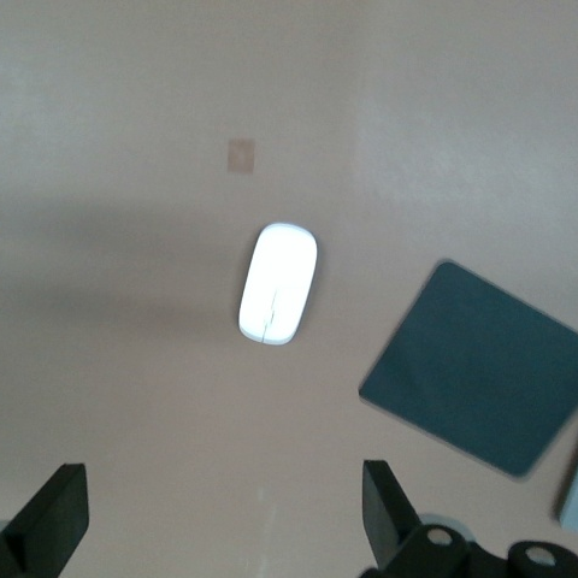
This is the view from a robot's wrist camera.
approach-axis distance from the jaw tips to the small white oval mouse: 276 millimeters.
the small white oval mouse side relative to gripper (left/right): Right.
